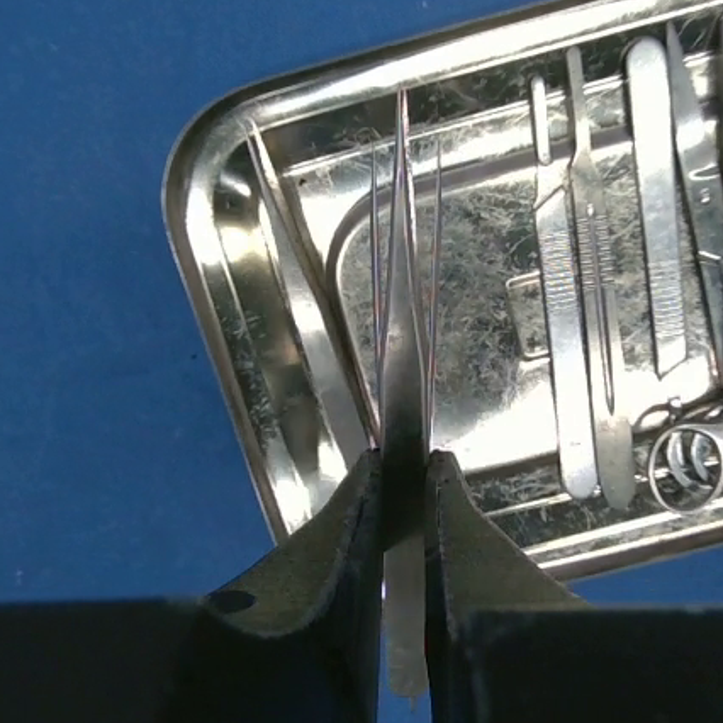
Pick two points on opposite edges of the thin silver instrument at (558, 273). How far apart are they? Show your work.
Actual span ≈ 12.7 cm
Edges: (539, 75), (581, 497)
Span in the image = √((581 - 539)² + (497 - 75)²) = 424 px
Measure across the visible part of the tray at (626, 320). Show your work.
Actual span ≈ 16.8 cm
Edges: (552, 4), (680, 551)
Span in the image = √((680 - 552)² + (551 - 4)²) = 562 px
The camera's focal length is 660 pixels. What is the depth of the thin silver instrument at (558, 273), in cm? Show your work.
Depth = focal length × actual span / span in the image = 660 × 12.7 / 424 = 19.8 cm
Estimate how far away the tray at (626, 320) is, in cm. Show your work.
Depth = focal length × actual span / span in the image = 660 × 16.8 / 562 = 19.7 cm
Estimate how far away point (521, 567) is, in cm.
8.4
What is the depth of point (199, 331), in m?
0.198
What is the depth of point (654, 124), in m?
0.186
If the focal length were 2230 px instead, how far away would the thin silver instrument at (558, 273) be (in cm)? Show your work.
Depth = focal length × actual span / span in the image = 2230 × 12.7 / 424 = 66.8 cm
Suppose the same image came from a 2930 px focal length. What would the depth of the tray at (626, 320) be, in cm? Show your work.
Depth = focal length × actual span / span in the image = 2930 × 16.8 / 562 = 87.6 cm
